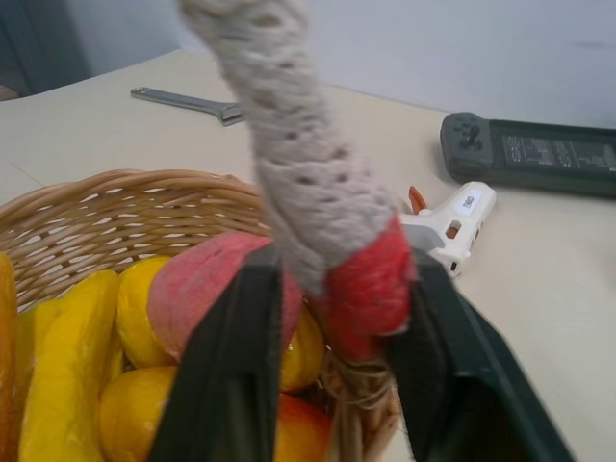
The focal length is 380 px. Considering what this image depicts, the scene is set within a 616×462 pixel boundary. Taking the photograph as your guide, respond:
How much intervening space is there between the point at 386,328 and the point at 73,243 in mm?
194

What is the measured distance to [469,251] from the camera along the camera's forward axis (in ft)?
0.84

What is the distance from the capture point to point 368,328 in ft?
0.22

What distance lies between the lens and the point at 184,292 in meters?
0.14

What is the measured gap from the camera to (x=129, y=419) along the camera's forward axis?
15.6cm

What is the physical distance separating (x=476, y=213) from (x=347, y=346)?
0.24 m

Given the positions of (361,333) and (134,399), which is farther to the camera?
(134,399)

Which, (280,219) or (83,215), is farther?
(83,215)

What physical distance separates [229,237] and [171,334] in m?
0.04

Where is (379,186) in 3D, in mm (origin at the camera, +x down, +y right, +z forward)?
(-7, 13, 63)

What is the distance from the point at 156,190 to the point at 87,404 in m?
0.11

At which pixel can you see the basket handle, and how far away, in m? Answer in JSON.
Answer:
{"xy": [318, 192], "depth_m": 0.059}

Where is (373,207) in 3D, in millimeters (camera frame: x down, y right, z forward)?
(-4, 11, 61)

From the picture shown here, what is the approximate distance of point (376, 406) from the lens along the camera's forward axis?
0.10 meters

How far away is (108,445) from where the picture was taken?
155mm

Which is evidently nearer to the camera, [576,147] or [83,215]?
[83,215]

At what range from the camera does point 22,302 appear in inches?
7.70

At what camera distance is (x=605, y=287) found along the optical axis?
25.9cm
